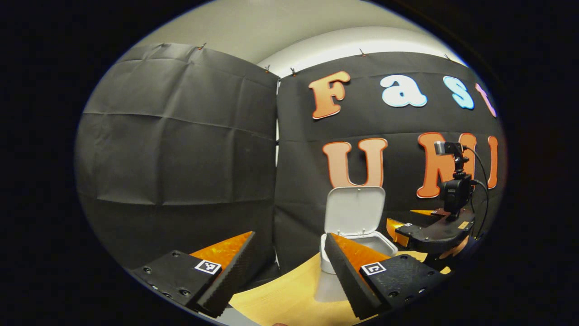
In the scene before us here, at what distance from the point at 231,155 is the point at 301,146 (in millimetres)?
421

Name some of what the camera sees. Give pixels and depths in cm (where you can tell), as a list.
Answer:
- bin (325, 261): 32.6 cm
- light wooden table (290, 299)

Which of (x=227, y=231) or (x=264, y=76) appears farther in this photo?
(x=264, y=76)

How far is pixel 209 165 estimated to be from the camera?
0.588 metres

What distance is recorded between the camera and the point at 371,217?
44.4 cm

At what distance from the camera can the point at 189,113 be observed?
0.505 m

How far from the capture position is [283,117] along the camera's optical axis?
3.162ft

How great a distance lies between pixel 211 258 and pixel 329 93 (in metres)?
0.970

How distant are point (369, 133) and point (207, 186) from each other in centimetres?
82.0

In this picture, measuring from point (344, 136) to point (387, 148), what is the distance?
24.4cm

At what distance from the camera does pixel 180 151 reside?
481mm

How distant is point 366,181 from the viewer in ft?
2.110

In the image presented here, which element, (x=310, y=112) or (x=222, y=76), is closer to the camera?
(x=222, y=76)

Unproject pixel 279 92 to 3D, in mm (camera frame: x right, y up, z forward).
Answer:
(-76, 674, 1031)

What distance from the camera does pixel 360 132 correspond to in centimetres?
65.7

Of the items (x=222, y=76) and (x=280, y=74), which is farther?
(x=280, y=74)

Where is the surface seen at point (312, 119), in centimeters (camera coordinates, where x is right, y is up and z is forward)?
(14.9, 32.7, 85.0)

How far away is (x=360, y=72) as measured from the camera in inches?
24.98
